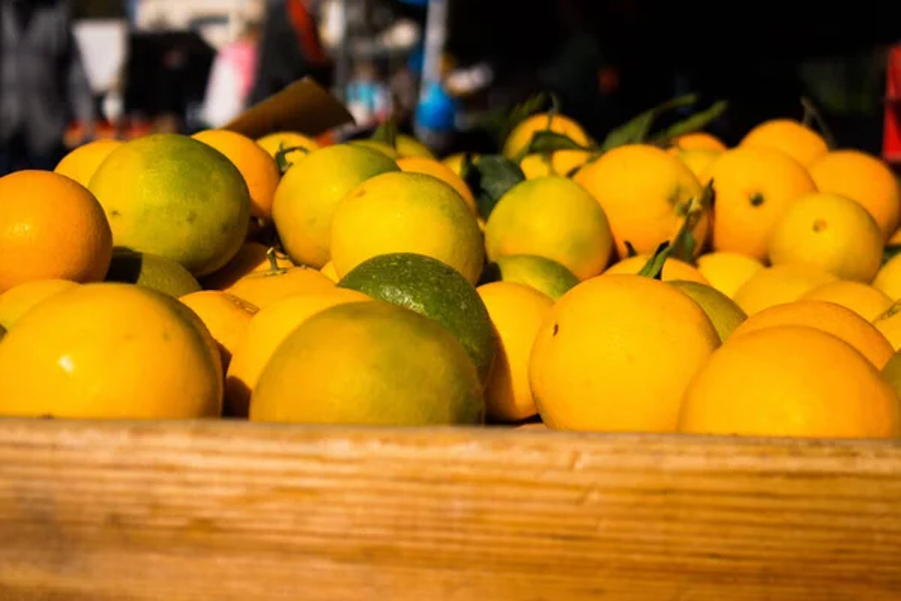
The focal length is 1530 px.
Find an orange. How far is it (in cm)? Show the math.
Pixel: (368, 373)
Edges: (263, 373), (476, 376)
Apparent size = √((476 - 263)² + (376 - 373)²) = 213 px
Physical size ≈ 6.5 cm
Distance = focal length × physical size / apparent size = 1530 × 6.5 / 213 = 46.7 cm
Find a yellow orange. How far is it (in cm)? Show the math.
Pixel: (790, 389)
Edges: (690, 385), (897, 397)
Apparent size = √((897 - 690)² + (397 - 385)²) = 207 px
Physical size ≈ 6.3 cm
Distance = focal length × physical size / apparent size = 1530 × 6.3 / 207 = 46.6 cm
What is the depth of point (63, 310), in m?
0.485
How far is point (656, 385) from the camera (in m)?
0.525
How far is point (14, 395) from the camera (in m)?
0.476
